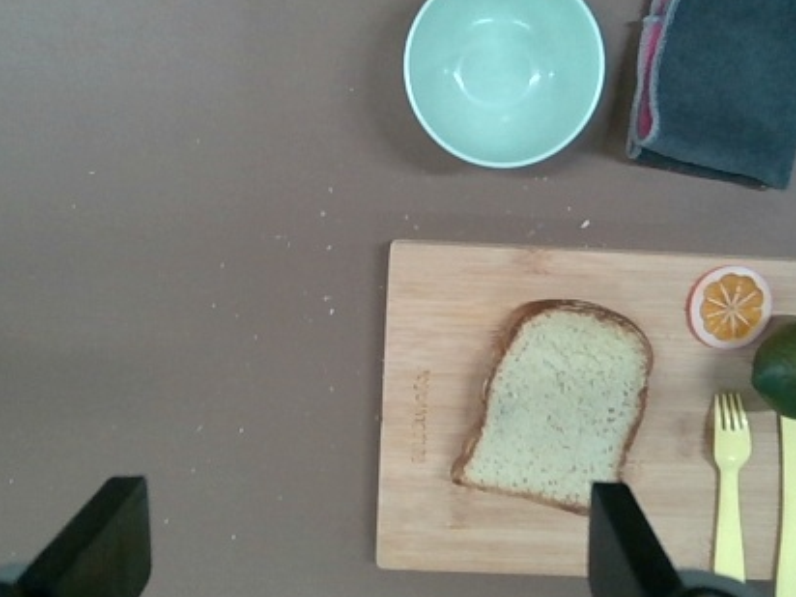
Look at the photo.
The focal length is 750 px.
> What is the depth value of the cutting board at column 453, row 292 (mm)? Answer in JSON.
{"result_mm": 505}
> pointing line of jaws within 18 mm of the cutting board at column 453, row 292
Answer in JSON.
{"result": false}
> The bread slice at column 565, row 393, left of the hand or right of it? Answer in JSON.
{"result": "right"}
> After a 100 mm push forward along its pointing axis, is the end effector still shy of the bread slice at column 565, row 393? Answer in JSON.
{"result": true}
